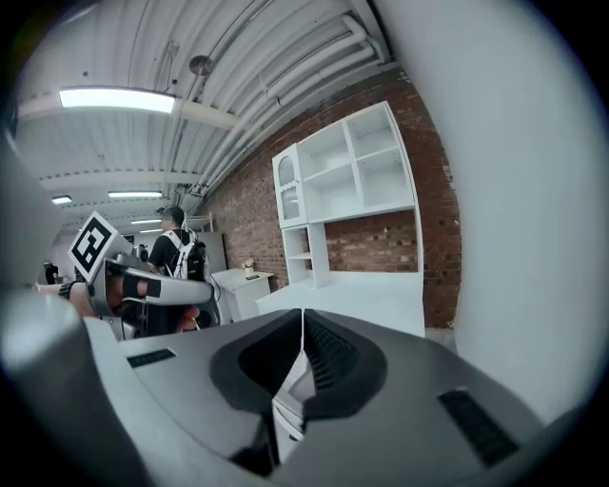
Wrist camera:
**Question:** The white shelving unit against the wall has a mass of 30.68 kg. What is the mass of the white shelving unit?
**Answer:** 30.68 kg

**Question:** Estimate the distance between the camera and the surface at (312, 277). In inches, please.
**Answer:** Roughly 50.8 inches.

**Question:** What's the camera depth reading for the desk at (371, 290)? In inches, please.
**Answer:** Roughly 32.7 inches.

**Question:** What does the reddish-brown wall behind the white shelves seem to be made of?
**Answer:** Brick

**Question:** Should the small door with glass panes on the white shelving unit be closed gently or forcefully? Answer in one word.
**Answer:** Gently

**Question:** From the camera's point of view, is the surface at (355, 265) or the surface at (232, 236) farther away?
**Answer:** The surface at (232, 236).

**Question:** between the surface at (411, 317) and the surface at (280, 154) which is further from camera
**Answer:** The surface at (280, 154).

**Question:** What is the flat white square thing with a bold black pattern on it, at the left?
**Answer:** A fiducial marker

